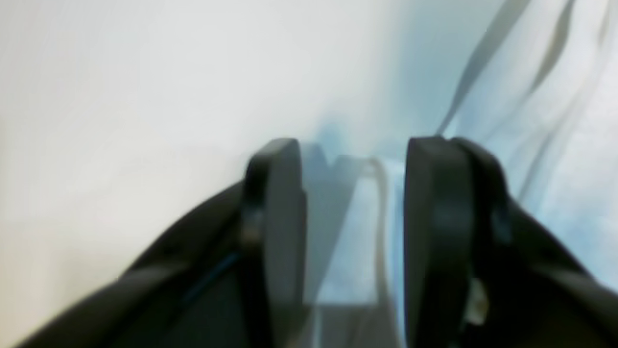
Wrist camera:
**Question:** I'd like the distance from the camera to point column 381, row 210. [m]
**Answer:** Estimated at 0.148 metres.

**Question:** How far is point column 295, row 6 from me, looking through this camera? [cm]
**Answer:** It's 15.7 centimetres away.

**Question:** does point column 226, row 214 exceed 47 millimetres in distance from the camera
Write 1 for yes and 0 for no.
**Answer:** 1

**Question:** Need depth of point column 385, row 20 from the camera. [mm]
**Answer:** Close to 157 millimetres.

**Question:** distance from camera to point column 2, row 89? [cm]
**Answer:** Roughly 15.4 centimetres from the viewpoint.

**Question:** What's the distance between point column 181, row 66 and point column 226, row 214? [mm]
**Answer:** roughly 74 millimetres

